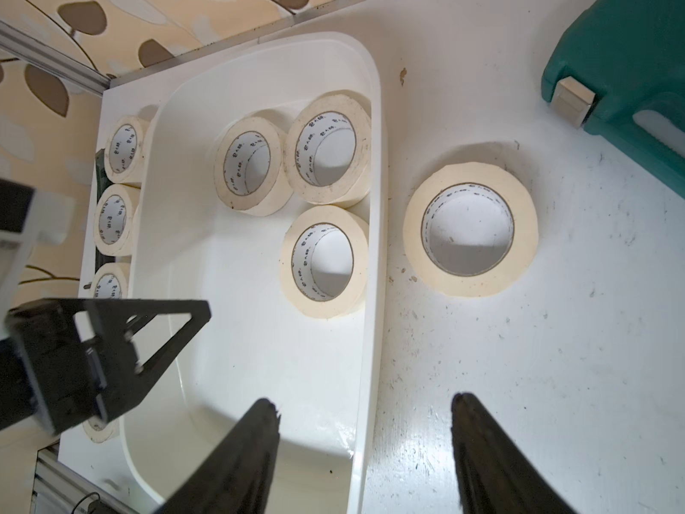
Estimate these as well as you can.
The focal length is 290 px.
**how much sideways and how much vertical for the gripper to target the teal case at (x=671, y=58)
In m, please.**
right: 0.213 m / up: 0.112 m

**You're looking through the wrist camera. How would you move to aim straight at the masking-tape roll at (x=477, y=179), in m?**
right: 0.102 m / up: 0.028 m

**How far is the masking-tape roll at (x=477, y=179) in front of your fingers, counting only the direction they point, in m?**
about 0.199 m

